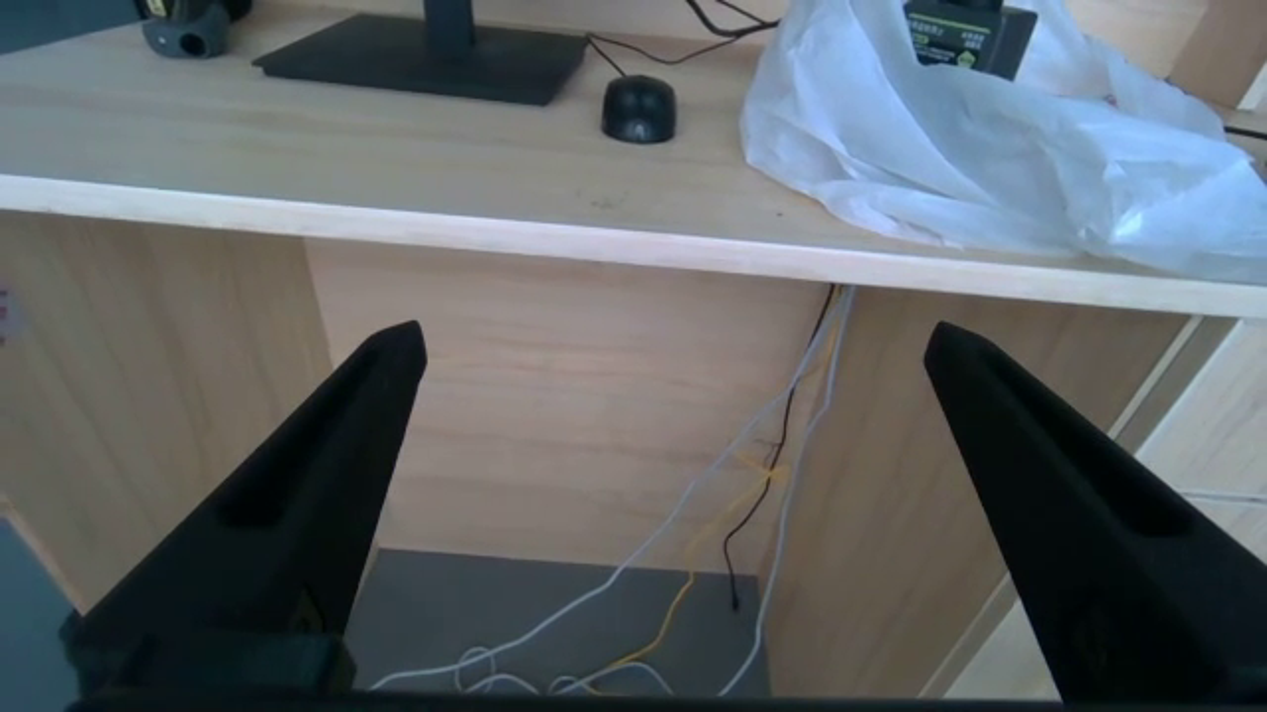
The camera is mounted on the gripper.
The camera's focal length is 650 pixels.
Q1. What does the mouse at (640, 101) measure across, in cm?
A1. Looks like 4.6 centimetres.

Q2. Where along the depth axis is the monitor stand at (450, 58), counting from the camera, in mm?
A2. The depth is 501 millimetres.

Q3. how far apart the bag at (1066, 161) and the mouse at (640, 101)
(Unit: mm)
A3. Just about 244 millimetres.

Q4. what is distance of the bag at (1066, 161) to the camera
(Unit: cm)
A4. It's 24.9 centimetres away.

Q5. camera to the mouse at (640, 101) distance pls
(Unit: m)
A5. Looks like 0.407 metres.

